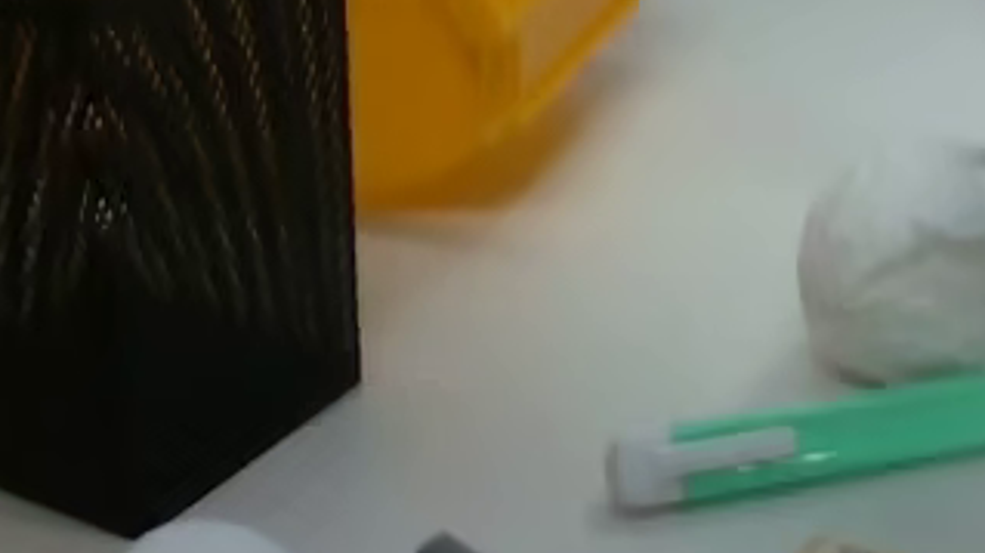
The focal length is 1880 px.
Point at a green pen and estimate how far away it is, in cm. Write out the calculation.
Position in the image: (893, 427)
Opposite edges: (887, 390), (900, 466)
Size in the image = √((900 - 887)² + (466 - 390)²) = 77 px
Real size ≈ 1.6 cm
Distance = focal length × real size / size in the image = 1880 × 1.6 / 77 = 39.1 cm
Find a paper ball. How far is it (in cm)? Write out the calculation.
Position in the image: (915, 270)
Opposite edges: (907, 381), (925, 150)
Size in the image = √((925 - 907)² + (381 - 150)²) = 232 px
Real size ≈ 4.9 cm
Distance = focal length × real size / size in the image = 1880 × 4.9 / 232 = 39.7 cm
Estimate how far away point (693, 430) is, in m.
0.37
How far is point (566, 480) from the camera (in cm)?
37.7
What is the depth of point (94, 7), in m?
0.30
